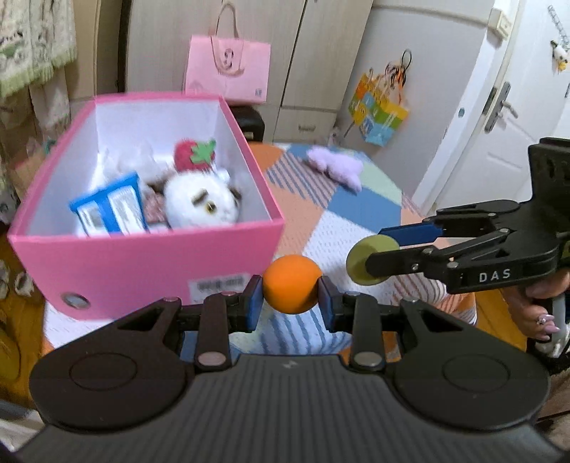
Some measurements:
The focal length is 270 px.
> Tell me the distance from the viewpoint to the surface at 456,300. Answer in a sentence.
That's 37.4 cm.
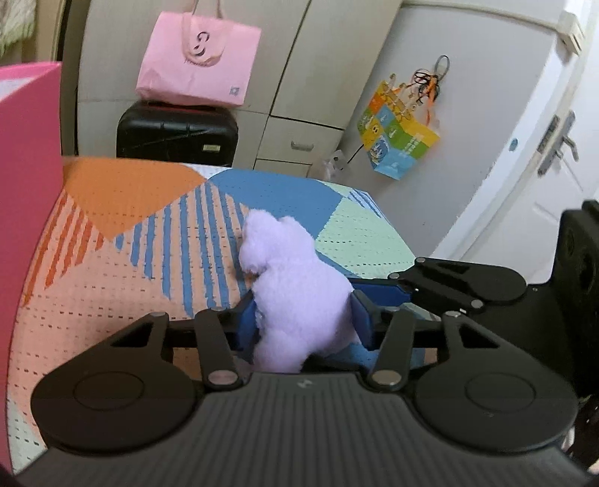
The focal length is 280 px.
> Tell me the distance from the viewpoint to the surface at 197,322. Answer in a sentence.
That's 9.1 cm.
